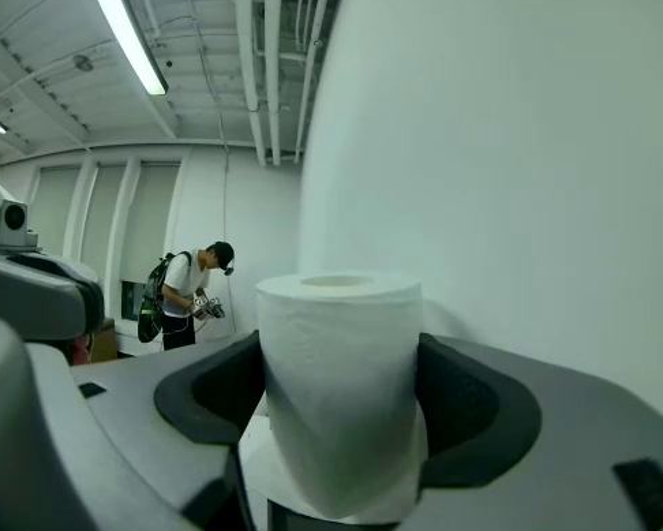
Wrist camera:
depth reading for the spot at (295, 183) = 2.43 m.
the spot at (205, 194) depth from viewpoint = 2.19 m.
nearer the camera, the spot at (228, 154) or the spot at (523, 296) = The spot at (523, 296).
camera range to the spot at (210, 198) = 2.20 m.
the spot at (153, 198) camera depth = 2.16 m.
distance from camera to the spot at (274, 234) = 2.35 m.
